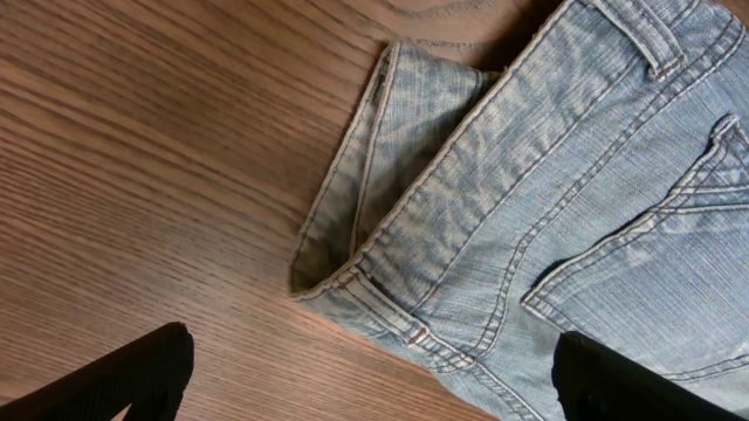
How far to go forward till I'm level with the denim seen at 529,214 (cm)?
10.9

